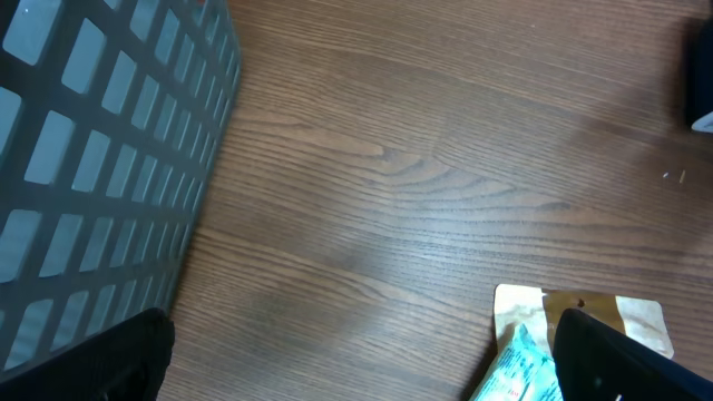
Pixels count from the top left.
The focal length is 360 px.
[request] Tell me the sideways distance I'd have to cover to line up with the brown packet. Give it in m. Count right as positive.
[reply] 0.162
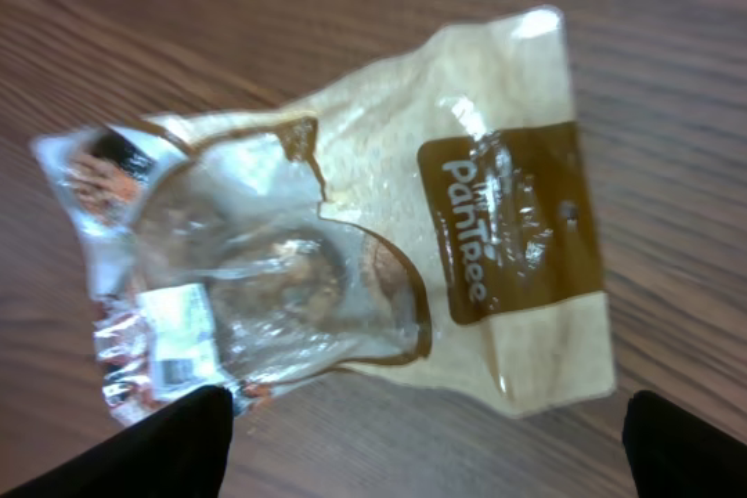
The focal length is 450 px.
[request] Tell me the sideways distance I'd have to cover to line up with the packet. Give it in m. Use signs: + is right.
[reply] -0.036
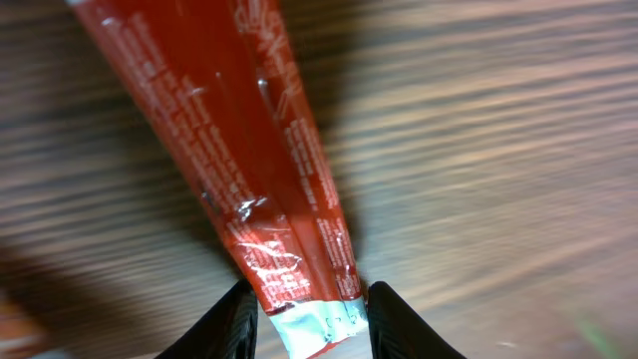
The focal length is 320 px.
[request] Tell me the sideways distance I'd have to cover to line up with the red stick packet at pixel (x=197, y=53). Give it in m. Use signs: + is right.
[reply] -0.020
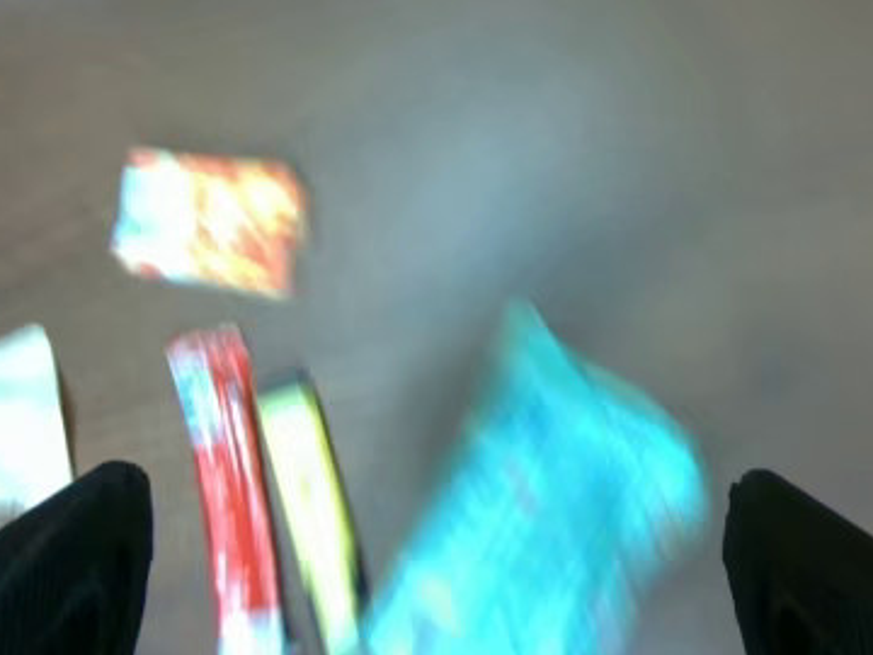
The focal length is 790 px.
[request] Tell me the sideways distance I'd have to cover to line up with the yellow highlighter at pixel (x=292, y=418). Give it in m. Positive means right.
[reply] -0.070
